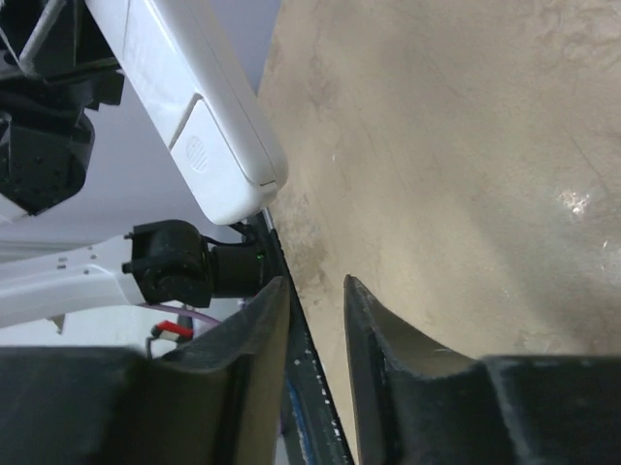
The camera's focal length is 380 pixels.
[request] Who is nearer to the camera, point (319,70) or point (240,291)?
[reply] point (319,70)
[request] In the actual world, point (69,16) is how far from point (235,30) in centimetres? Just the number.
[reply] 44.5
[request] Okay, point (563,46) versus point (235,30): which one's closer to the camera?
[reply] point (563,46)
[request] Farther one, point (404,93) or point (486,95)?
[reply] point (404,93)
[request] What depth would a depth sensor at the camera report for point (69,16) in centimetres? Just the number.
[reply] 14.0
